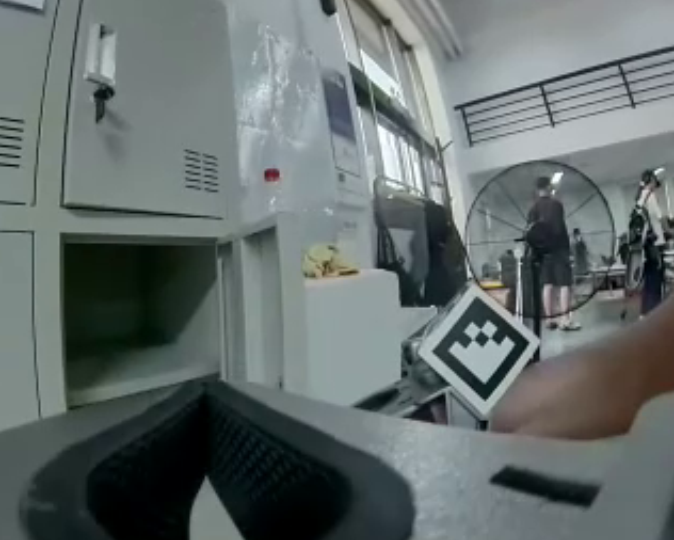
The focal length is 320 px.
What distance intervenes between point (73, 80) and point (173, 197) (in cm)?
21.0

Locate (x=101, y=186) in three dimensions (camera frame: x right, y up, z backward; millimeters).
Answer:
(-270, 96, -298)

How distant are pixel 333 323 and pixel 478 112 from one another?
6.68m

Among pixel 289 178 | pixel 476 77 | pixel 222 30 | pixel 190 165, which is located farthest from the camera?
pixel 476 77

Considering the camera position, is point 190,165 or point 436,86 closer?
point 190,165

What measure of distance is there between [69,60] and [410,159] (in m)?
4.13

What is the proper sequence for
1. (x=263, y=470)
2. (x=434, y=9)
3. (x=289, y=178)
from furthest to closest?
(x=434, y=9) > (x=289, y=178) > (x=263, y=470)

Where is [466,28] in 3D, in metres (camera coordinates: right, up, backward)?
(2.896, 4.446, -5.627)

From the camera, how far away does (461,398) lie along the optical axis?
232mm

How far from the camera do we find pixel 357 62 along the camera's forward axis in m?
2.96

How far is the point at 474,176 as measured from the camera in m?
6.01

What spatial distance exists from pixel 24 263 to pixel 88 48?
29.3 cm

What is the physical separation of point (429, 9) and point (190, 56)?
611.7cm

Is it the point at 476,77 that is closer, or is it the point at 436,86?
the point at 436,86

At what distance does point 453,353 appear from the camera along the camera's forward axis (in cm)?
24.0

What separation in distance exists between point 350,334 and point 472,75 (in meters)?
6.98

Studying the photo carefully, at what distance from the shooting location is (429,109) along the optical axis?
5.36m

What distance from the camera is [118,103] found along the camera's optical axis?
0.31 metres

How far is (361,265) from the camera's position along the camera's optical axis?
193.6cm

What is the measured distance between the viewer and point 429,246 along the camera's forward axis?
2.09m

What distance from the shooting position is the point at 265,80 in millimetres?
706

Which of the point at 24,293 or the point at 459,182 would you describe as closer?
the point at 24,293

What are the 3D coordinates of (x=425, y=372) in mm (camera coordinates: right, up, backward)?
(75, -83, -280)
